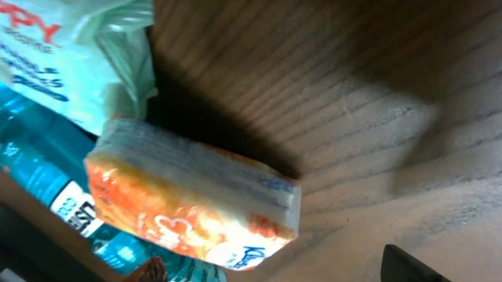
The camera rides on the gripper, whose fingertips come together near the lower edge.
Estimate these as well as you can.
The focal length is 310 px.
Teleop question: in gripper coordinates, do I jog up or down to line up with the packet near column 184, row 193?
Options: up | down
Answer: up
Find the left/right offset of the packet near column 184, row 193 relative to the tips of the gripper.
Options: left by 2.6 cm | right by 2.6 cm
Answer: left by 2.6 cm
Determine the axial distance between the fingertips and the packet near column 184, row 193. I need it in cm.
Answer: 1.2 cm
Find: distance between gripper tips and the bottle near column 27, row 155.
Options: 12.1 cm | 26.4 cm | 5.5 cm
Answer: 12.1 cm
